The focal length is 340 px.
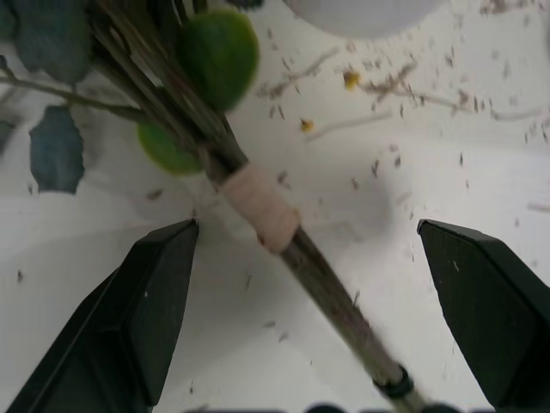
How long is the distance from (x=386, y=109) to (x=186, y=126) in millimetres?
76

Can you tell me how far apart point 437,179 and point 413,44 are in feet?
0.174

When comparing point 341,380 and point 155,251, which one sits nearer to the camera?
point 155,251

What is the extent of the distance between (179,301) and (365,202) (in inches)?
2.86

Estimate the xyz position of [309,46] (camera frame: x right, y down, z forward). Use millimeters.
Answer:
(12, -57, 120)

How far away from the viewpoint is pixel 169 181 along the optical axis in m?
0.107

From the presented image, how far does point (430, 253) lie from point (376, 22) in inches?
2.99

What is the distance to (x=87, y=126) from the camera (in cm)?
10.2

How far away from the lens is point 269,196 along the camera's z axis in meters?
0.094

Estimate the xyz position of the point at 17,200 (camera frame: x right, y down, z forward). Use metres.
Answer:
(-0.077, -0.002, 0.100)

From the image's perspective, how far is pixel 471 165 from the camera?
134mm

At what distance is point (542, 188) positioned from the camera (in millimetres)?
142

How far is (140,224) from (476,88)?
5.45 inches

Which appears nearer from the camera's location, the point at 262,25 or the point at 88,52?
the point at 88,52

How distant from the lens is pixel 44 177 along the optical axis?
99 millimetres

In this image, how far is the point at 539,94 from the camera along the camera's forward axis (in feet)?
0.469

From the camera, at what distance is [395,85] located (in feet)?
0.419

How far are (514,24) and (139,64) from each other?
0.151m

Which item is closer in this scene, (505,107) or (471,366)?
(471,366)

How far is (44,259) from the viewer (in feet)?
0.331

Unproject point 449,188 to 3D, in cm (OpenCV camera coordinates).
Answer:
(6.8, -0.8, 13.1)
